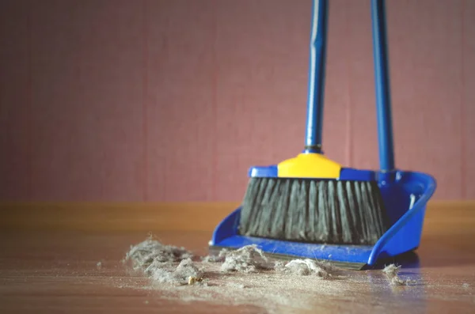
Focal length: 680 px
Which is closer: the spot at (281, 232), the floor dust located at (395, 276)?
the floor dust located at (395, 276)

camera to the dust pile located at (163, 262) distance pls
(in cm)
about 107.8 centimetres

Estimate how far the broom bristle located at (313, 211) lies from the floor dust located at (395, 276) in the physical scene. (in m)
about 0.223 metres

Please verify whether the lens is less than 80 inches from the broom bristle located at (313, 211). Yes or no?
yes

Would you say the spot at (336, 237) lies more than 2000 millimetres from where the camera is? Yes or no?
no

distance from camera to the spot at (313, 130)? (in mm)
about 1242 millimetres

